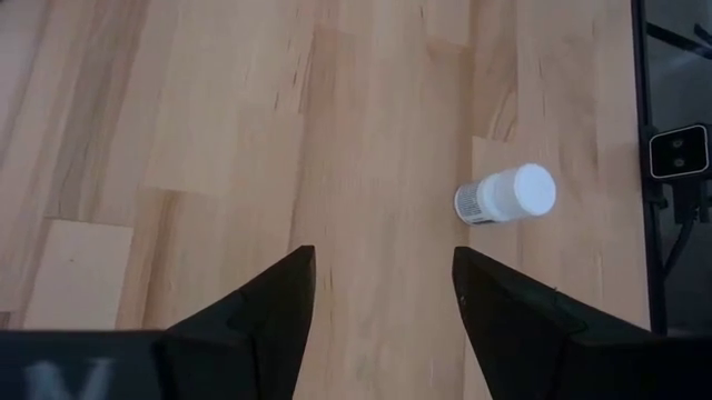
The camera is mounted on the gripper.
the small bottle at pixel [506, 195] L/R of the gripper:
right
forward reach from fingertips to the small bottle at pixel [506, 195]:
12 centimetres
